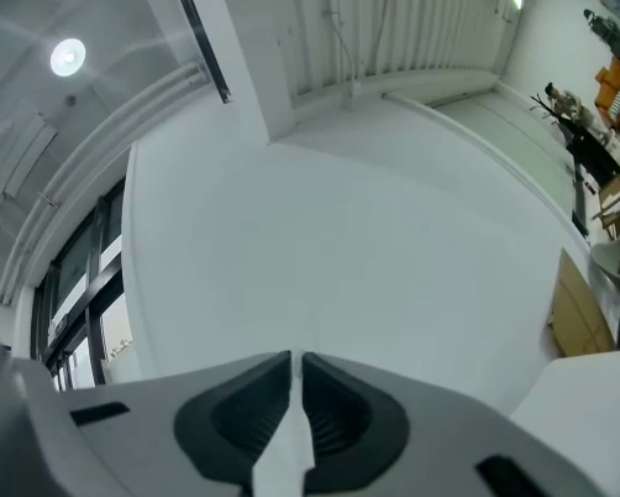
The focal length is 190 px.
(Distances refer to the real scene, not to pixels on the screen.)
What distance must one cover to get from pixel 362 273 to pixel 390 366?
0.324 m

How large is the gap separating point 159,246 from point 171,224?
0.457 ft

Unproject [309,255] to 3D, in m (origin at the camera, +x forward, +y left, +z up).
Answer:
(0.704, 0.002, -0.026)

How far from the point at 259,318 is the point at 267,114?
105.8cm

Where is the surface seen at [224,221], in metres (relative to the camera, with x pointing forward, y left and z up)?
(0.826, 0.403, 0.129)

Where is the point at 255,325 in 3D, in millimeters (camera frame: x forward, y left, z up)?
(600, 191, -269)

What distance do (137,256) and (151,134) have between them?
6.709ft

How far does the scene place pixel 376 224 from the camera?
0.743 m

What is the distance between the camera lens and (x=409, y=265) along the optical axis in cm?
64.9

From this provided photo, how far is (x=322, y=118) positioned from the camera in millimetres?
1186

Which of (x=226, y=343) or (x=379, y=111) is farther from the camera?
(x=379, y=111)

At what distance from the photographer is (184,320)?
2.048 feet

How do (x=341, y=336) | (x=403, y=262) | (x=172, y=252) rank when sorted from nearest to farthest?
(x=341, y=336), (x=403, y=262), (x=172, y=252)

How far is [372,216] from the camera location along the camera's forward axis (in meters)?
0.759

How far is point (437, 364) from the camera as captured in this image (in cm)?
48.1

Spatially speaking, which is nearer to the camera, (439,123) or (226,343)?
(226,343)

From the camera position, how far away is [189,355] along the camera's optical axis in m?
0.560

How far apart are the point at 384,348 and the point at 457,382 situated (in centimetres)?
29.5

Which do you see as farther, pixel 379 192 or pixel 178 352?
pixel 379 192

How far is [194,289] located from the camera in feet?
2.239

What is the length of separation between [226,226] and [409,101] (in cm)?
170.2

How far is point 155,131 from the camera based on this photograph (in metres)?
1.732

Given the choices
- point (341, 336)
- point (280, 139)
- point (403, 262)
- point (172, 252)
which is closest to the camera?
point (341, 336)
